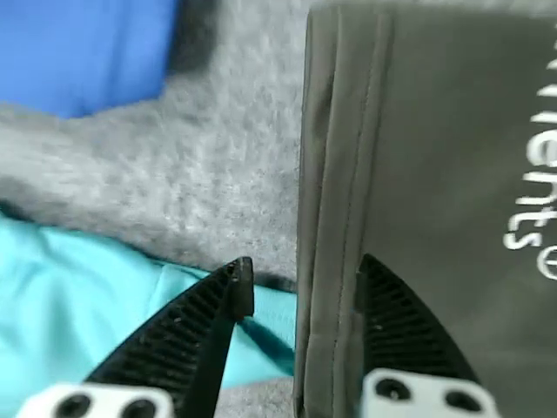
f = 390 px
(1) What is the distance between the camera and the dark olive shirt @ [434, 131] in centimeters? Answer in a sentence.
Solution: The dark olive shirt @ [434, 131] is at a depth of 12.9 centimeters.
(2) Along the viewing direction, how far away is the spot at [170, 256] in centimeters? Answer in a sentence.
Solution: Seen from the camera, the spot at [170, 256] lies at a depth of 14.7 centimeters.
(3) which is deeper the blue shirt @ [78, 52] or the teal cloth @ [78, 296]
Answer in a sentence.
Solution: Between the blue shirt @ [78, 52] and the teal cloth @ [78, 296], the one lying at greater depth is the teal cloth.
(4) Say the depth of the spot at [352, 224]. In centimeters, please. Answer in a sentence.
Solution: The estimated depth of the spot at [352, 224] from the camera is 13.7 centimeters.
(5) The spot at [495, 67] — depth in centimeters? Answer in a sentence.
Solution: The camera sees the spot at [495, 67] at a depth of 12.4 centimeters.
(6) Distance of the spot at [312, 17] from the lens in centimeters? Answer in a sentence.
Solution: From the viewpoint of this photo, the spot at [312, 17] is 12.4 centimeters away.
